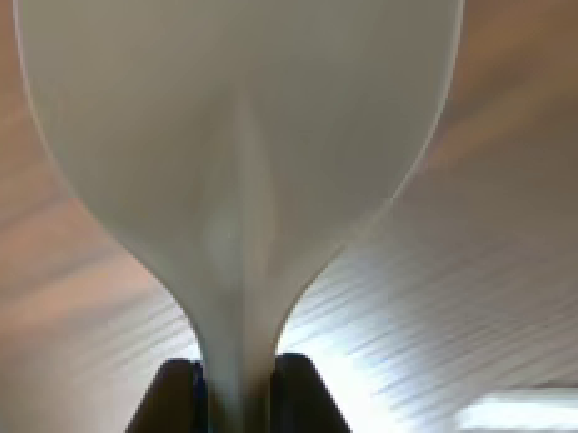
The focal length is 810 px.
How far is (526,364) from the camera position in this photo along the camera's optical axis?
30.6cm

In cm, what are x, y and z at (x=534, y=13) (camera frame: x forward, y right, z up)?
(27.0, 8.1, 6.7)

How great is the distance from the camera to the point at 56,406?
1.055ft

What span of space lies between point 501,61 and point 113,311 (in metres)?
0.167

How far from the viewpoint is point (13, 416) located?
0.324 metres

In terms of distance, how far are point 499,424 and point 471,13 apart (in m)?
0.150

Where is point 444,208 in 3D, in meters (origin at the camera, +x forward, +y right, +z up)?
(0.291, 0.053, 0.003)

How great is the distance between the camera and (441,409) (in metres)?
0.313

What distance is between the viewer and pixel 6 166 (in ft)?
0.965

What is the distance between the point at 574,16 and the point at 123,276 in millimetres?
182

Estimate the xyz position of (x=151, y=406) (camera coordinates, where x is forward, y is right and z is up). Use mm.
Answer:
(80, -14, -18)

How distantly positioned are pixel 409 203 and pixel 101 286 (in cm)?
11.8

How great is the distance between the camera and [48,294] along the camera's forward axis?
308 mm

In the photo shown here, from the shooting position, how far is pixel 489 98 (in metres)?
0.279

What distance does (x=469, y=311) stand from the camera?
0.990ft

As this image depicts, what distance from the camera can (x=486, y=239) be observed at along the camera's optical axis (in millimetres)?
294
